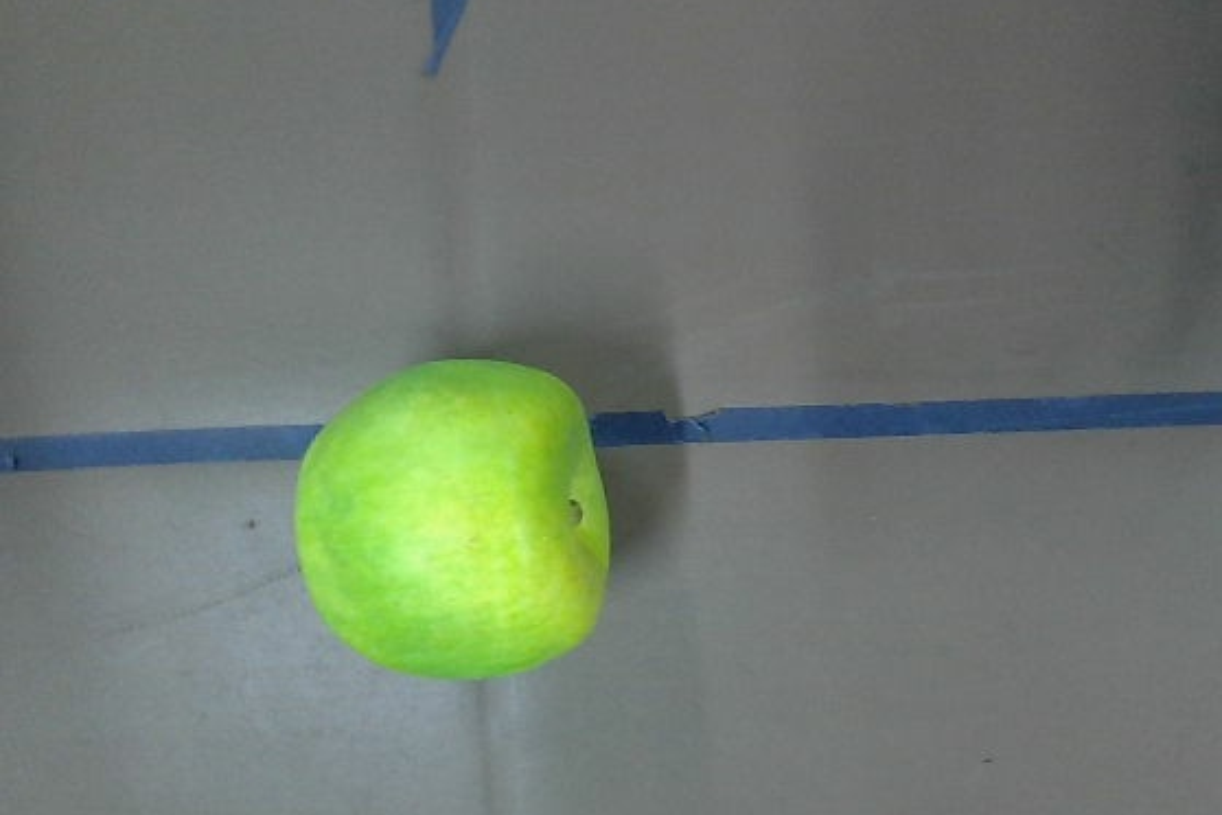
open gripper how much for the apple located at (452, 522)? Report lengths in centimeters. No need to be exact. 8
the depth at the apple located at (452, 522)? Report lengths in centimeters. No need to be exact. 23
